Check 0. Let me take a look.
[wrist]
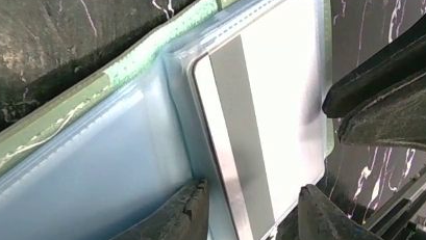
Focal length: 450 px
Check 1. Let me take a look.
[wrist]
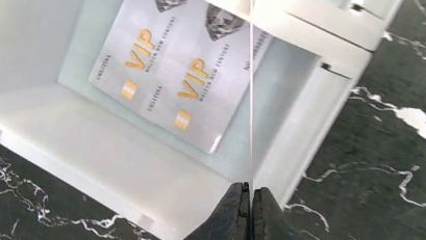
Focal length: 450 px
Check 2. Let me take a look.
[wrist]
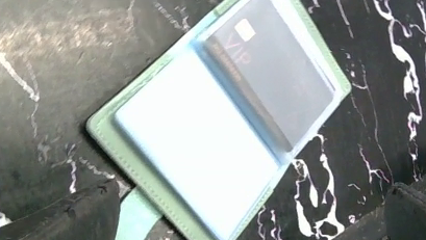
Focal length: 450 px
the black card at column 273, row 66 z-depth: 26.9 cm.
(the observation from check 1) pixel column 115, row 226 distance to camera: 32.1 cm.
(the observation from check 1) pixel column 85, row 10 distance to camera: 28.9 cm.
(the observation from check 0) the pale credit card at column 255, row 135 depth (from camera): 14.7 cm.
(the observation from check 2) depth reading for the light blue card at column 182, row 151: 23.6 cm.
